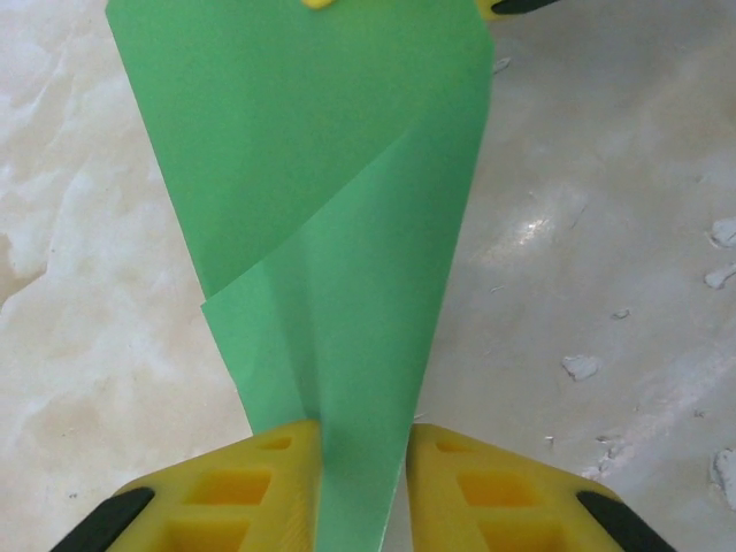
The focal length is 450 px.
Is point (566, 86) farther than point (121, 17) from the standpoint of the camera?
No

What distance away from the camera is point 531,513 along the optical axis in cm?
6.0

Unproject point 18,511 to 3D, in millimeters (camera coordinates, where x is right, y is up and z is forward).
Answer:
(-102, -69, 134)

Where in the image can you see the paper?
(334,207)

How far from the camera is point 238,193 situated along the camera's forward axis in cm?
12.0

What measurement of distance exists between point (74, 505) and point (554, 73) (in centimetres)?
18.0

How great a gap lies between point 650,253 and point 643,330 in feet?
0.062

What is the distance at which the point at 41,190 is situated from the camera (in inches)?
5.47

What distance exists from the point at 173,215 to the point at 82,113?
46 millimetres

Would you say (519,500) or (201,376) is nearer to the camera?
(519,500)

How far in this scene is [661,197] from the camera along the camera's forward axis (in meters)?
0.110

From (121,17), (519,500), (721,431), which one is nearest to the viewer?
(519,500)

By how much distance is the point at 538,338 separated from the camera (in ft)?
0.370

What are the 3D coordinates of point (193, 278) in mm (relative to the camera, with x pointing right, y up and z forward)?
(-48, 0, 129)

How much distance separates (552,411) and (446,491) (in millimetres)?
58

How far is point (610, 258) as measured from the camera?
0.111 metres

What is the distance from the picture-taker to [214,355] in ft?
0.415

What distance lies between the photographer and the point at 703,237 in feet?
0.354
